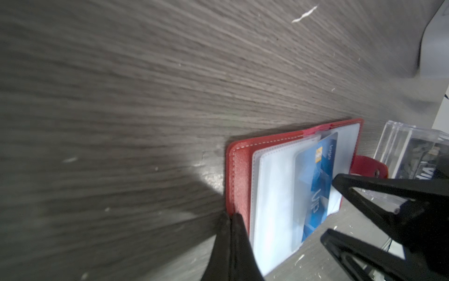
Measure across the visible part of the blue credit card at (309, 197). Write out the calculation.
Real size ≈ 7.9 cm
Edges: (305, 239), (316, 143)
Apparent size = √((316 - 305)² + (239 - 143)²) = 97 px
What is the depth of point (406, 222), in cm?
12.6
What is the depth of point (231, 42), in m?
0.07
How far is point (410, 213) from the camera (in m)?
0.12
